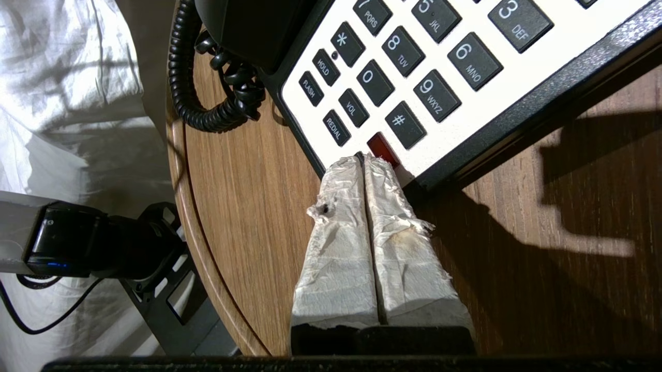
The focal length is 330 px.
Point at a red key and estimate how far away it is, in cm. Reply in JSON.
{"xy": [382, 148], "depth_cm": 12.9}
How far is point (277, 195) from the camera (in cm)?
22.0
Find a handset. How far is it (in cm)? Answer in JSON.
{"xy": [248, 21], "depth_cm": 13.7}
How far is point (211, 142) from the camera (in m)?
0.257
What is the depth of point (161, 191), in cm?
58.1
